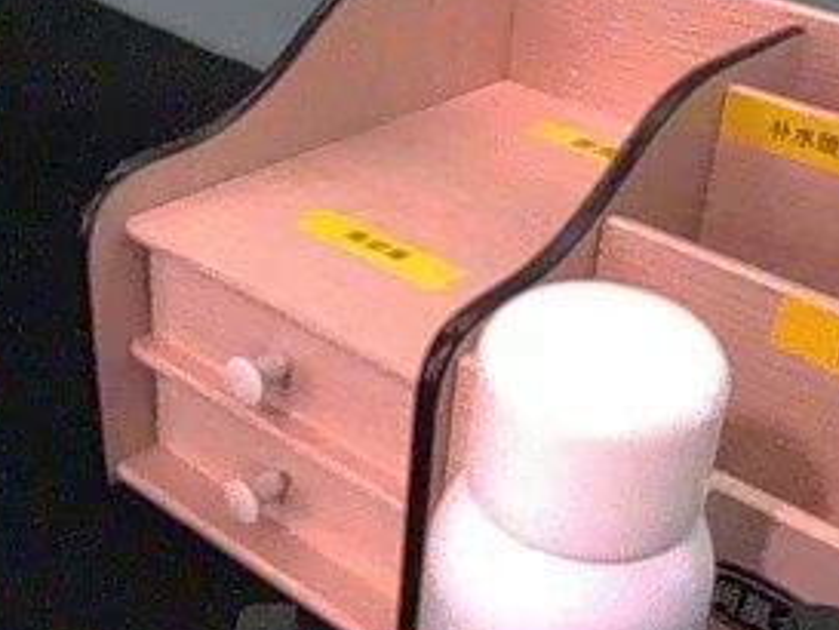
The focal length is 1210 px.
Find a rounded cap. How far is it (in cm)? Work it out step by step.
Pixel: (600, 397)
Endpoints: (583, 558), (612, 283)
Span in pixels = √((612 - 583)² + (558 - 283)²) = 277 px
Real span ≈ 4.0 cm
Depth = focal length · real span / span in pixels = 1210 · 4.0 / 277 = 17.5 cm
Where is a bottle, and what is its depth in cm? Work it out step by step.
Pixel: (567, 588)
Endpoints: (421, 586), (706, 612)
Span in pixels = √((706 - 421)² + (612 - 586)²) = 286 px
Real span ≈ 4.2 cm
Depth = focal length · real span / span in pixels = 1210 · 4.2 / 286 = 17.8 cm
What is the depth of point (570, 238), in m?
0.29
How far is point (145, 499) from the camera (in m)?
0.35
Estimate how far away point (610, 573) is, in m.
0.17
